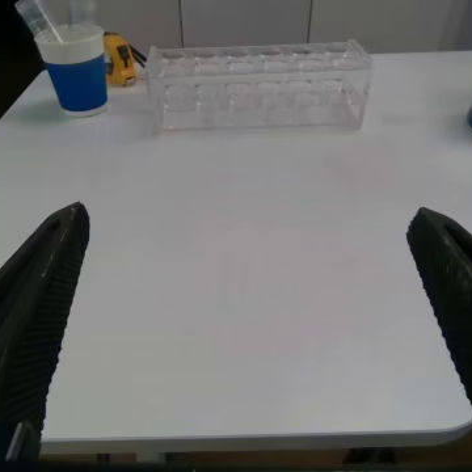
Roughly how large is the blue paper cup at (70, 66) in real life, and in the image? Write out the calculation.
True span: about 10.0 cm
Edges: (68, 27), (74, 116)
Span in pixels = sqrt((74 - 68)^2 + (116 - 27)^2) = 89 px
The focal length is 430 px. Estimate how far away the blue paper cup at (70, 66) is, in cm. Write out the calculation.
Distance from the camera = focal length * true span / span in pixels = 430 * 10.0 / 89 = 48.3 cm
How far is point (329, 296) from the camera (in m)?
0.291
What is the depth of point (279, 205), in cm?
37.3
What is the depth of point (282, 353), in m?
0.258
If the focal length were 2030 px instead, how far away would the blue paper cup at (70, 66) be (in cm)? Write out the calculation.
Distance from the camera = focal length * true span / span in pixels = 2030 * 10.0 / 89 = 228.1 cm
